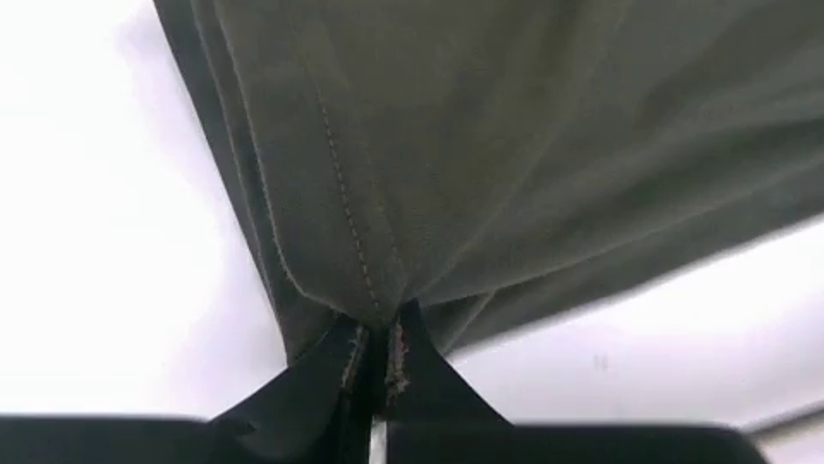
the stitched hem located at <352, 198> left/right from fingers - Left 0.6in.
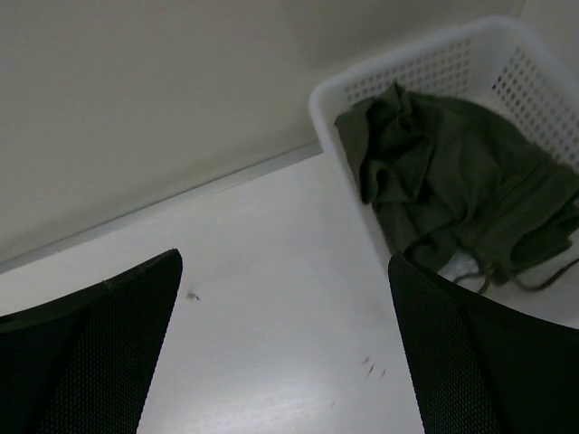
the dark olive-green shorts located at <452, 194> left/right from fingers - Right 6.4in.
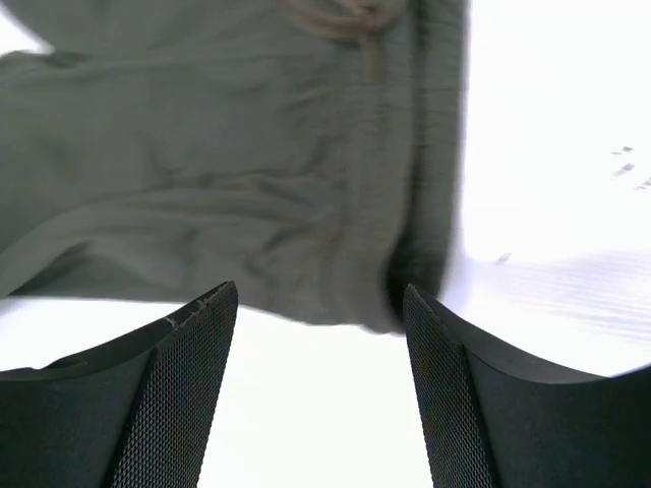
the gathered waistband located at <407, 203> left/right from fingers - Right 2.0in.
